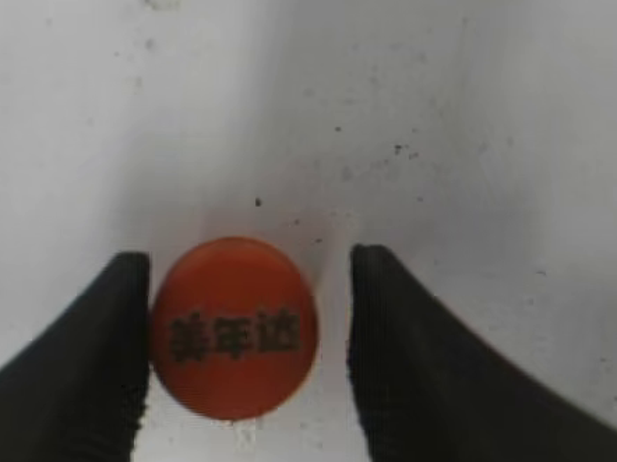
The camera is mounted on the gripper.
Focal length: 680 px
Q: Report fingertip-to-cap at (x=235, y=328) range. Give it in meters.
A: 0.013 meters
